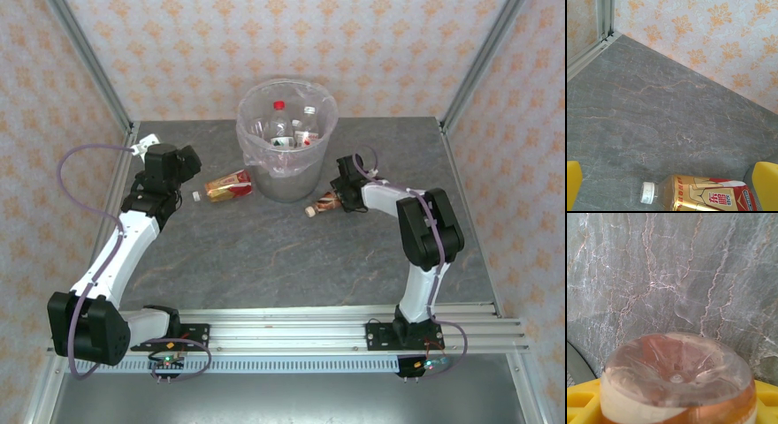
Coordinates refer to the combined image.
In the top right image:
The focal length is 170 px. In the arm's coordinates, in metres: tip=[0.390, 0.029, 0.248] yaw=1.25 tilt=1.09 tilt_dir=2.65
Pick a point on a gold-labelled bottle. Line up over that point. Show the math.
Gold-labelled bottle: pixel (702, 195)
Going straight down, the gripper lands at: (623, 207)
Offset right in the image ≈ 0.109 m
Offset up in the image ≈ 0.013 m
Image right, in the arm's axes = (cos(yaw), sin(yaw)) = (cos(1.25), sin(1.25)) = (0.315, 0.949)
Image up, in the arm's axes = (-sin(yaw), cos(yaw)) = (-0.949, 0.315)
Move = offset right × image right + offset up × image up = 0.109 × (0.315, 0.949) + 0.013 × (-0.949, 0.315) = (0.022, 0.108) m
Goal = tip + move = (0.390, 0.029) + (0.022, 0.108) = (0.412, 0.137) m
Distance to move = √(0.022² + 0.108²) = 0.110 m
Lined up to begin with (within 0.02 m)? 0.110 ≥ 0.02, so no
